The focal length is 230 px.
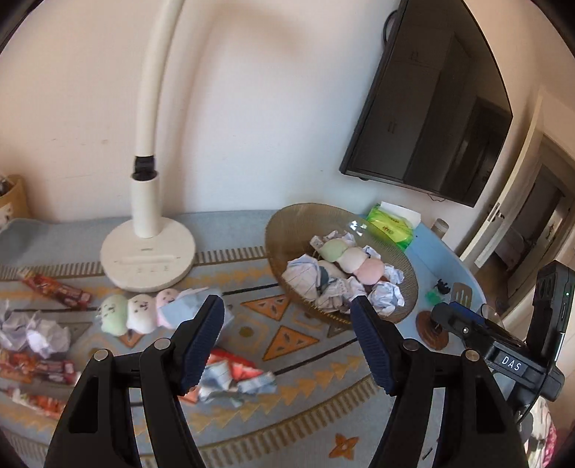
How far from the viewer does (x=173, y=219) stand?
0.390 m

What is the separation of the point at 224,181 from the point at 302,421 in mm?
402

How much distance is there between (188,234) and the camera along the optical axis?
0.354 meters

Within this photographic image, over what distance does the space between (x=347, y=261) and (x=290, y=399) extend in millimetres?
223

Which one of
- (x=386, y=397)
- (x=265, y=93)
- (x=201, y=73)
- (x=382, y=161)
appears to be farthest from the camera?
(x=382, y=161)

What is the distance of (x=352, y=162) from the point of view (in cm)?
37.1

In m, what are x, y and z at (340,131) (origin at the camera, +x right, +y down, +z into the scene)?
(0.113, -0.218, 0.444)

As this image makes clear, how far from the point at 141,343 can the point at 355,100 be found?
55.1cm

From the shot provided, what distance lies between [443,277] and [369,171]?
0.366 m

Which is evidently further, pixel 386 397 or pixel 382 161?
pixel 382 161

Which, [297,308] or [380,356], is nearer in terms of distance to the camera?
[380,356]

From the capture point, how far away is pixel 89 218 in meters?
0.309

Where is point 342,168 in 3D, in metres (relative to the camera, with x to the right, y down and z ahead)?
(0.095, -0.114, 0.378)

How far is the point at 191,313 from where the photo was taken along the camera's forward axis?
19.9cm

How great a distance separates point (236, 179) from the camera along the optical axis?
1.379 ft

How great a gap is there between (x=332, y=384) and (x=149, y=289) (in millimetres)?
267

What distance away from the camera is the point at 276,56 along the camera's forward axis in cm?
29.0

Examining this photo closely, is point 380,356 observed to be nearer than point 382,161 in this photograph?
Yes

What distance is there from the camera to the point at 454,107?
1.247 feet

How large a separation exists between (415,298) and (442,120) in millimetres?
410

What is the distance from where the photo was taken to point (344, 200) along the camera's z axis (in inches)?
23.07

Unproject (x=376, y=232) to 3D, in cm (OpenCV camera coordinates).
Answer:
(18.2, -0.4, 44.0)

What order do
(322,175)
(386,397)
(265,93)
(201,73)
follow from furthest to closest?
(322,175)
(265,93)
(201,73)
(386,397)
